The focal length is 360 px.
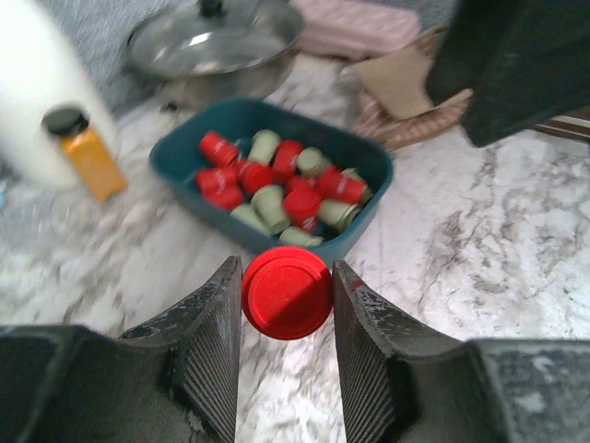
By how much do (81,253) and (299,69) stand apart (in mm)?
437

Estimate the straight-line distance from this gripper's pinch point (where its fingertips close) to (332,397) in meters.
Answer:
0.184

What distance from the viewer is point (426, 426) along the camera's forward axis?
0.050m

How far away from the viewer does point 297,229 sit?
1.189ft

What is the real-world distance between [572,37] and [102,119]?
18.76 inches

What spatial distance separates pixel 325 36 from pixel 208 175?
0.350 metres

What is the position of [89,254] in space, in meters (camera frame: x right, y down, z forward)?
(-0.221, 0.034, 0.387)

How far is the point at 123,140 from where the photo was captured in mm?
511

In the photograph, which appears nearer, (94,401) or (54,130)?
(94,401)

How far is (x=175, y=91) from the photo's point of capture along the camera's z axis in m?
0.512

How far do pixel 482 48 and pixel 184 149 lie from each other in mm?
333

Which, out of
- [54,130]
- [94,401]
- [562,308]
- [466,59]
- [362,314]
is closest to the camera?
[94,401]

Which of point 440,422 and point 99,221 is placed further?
point 99,221

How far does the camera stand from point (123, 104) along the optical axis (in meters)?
0.592

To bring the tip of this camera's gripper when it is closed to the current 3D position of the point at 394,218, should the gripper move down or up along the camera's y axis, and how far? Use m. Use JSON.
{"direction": "up", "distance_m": 0.023}

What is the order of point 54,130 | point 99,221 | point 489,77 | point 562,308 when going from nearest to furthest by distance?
point 489,77
point 562,308
point 54,130
point 99,221

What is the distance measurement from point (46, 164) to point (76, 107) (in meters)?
0.089

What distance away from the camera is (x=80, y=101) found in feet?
1.358

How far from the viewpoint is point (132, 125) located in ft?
1.747

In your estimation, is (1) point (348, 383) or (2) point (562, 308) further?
(2) point (562, 308)

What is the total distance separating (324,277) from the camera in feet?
0.443

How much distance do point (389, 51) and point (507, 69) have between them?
0.479 meters

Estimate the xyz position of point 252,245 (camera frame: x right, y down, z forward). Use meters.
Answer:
(-0.041, 0.022, 0.351)

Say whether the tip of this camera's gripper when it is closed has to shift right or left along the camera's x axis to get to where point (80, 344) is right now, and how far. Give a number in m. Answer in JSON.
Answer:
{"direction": "left", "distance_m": 0.016}

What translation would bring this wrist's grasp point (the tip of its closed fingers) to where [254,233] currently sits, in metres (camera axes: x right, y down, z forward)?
(-0.028, -0.008, 0.163)

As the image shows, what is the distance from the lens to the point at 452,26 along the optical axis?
182 millimetres

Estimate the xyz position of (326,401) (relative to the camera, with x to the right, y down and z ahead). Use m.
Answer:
(0.025, 0.141, 0.282)
